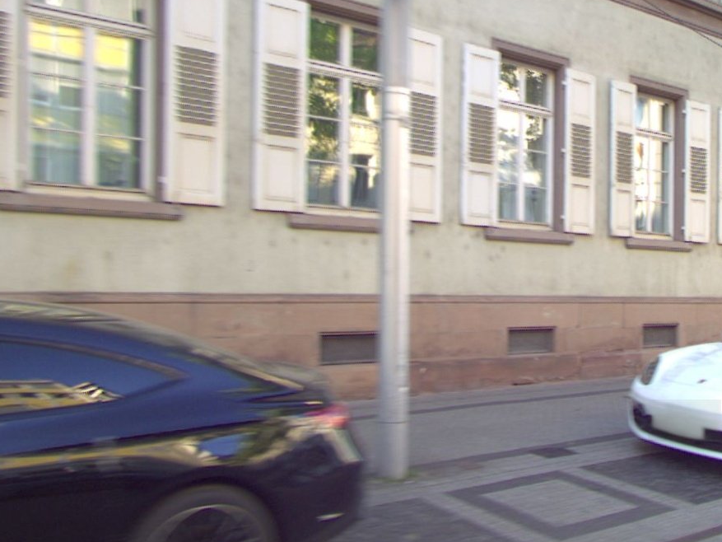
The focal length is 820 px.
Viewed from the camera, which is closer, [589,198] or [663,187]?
[589,198]

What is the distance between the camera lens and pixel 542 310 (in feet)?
37.5

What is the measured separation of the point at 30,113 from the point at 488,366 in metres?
6.02

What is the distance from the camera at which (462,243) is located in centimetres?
1082

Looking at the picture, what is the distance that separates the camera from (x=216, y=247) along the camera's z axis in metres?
9.17

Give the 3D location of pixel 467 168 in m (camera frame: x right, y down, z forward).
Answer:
(1.43, -1.31, 10.83)

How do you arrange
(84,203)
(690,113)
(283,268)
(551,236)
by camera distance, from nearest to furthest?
1. (84,203)
2. (283,268)
3. (551,236)
4. (690,113)

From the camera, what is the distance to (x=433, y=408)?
9.29 meters

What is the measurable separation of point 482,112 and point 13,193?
5.68 m

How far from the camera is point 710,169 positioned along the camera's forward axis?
1339 cm

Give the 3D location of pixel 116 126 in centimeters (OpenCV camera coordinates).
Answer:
(-258, -150, 942)

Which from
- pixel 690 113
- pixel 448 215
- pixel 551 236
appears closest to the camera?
pixel 448 215

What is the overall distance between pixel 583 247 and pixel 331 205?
4.15 m

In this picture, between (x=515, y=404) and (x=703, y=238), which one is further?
(x=703, y=238)

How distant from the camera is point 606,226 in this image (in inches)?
481

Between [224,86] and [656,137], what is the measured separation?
7571 mm

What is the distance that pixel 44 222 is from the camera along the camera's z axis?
837cm

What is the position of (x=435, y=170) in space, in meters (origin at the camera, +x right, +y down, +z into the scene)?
(0.99, -1.25, 10.56)

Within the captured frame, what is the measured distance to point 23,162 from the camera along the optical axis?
846 cm

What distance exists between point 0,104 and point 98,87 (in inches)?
54.0

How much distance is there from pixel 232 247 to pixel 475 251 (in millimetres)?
3345

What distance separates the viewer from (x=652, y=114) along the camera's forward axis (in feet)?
43.0

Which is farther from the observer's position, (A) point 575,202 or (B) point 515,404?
(A) point 575,202
